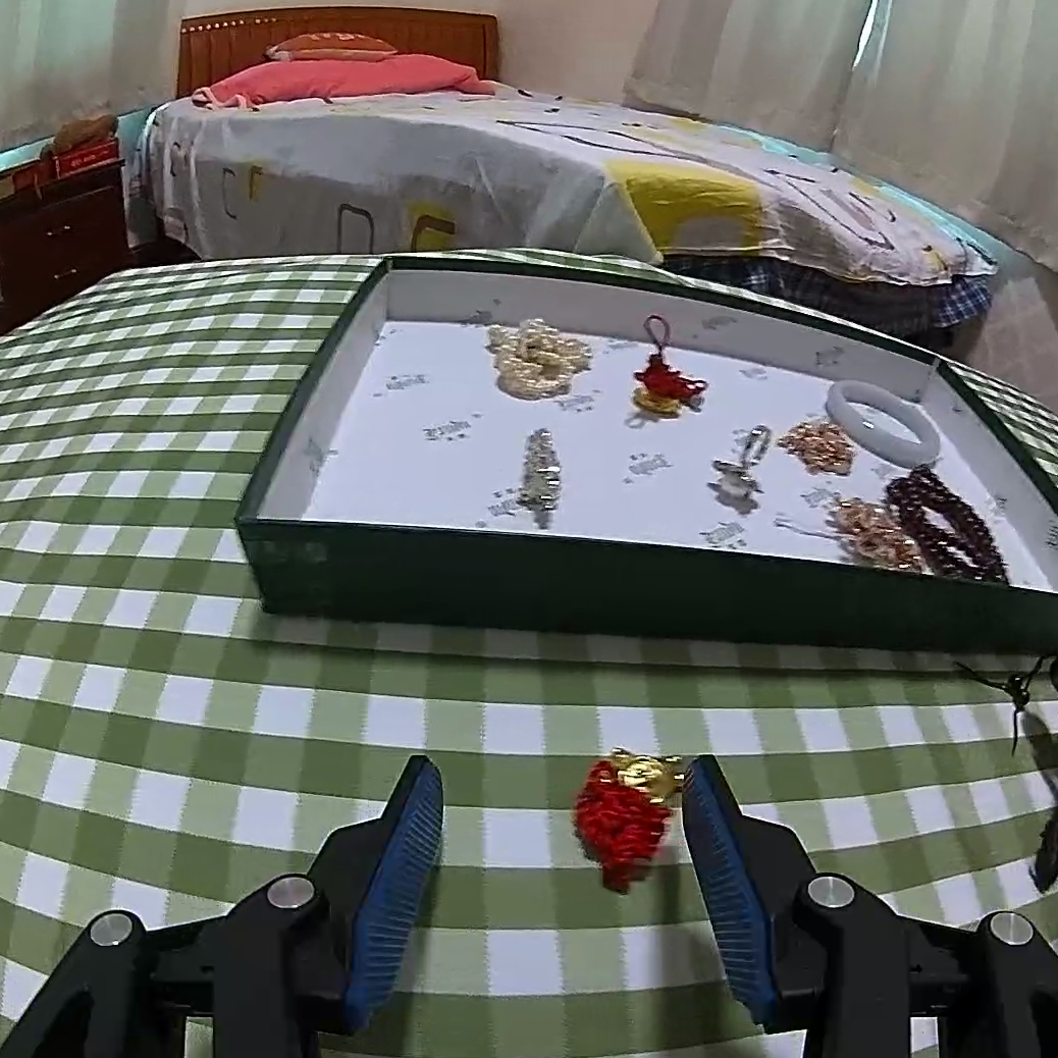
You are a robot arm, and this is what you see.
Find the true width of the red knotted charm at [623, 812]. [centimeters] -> 2 centimeters
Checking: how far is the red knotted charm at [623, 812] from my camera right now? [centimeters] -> 13 centimeters
